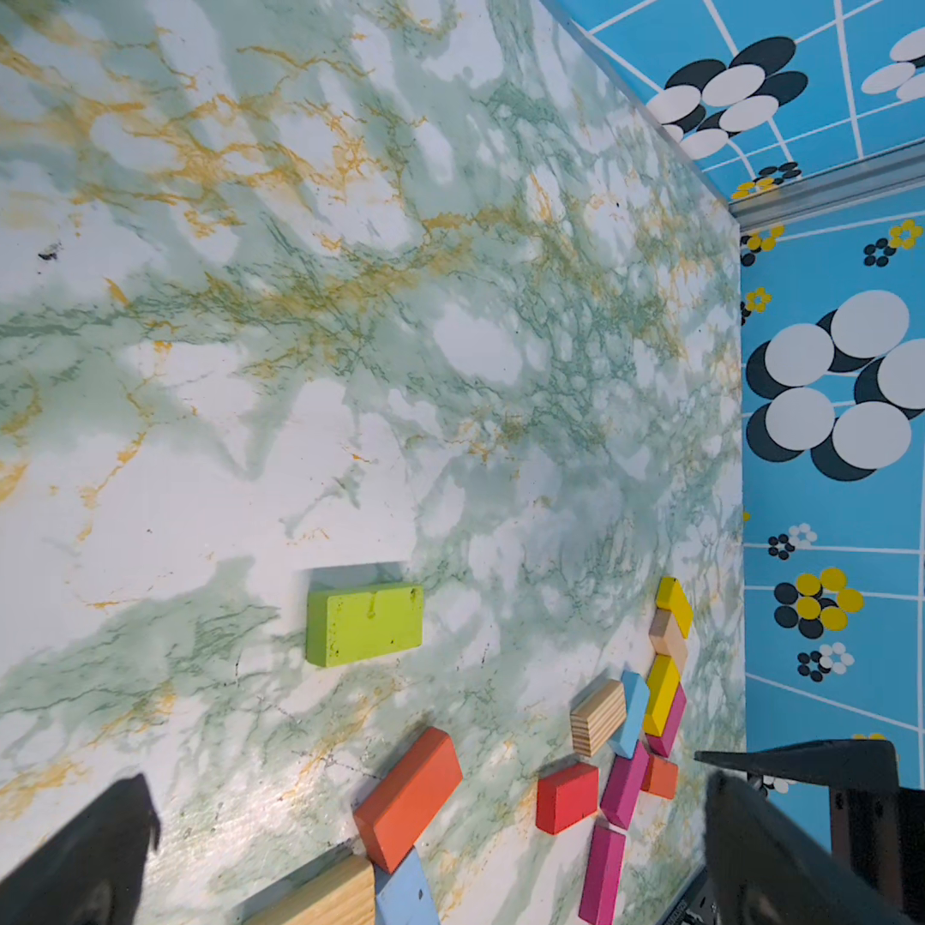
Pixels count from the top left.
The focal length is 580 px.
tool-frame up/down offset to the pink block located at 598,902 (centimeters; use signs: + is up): -36.5
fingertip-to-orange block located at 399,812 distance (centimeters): 21.2
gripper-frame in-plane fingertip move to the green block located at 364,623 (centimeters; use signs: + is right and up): -2.3, -8.6
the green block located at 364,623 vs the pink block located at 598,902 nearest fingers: green block
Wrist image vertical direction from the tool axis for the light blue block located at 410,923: down
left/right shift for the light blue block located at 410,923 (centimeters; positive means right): -0.3
